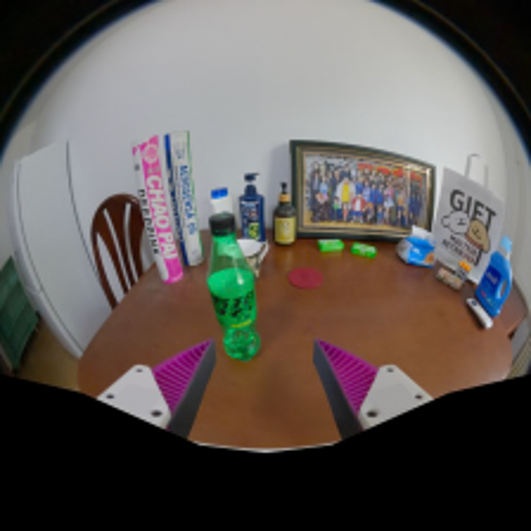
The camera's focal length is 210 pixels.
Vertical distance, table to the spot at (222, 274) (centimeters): 18.1
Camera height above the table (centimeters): 31.9
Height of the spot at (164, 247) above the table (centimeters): 10.8
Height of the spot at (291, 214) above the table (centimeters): 11.4
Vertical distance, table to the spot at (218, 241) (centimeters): 22.0
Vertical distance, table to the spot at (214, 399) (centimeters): 0.0
